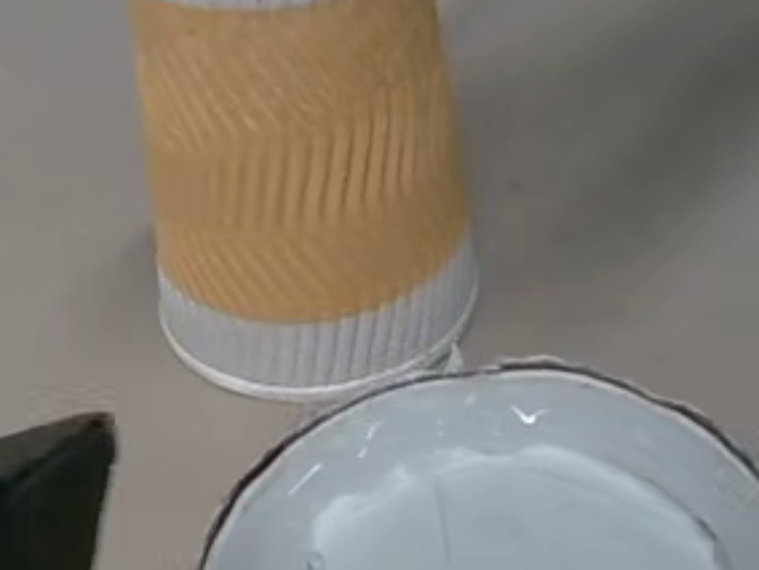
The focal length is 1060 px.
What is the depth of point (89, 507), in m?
0.096
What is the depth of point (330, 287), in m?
0.201
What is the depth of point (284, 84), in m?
0.178
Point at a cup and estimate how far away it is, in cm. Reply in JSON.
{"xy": [297, 95], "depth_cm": 17.9}
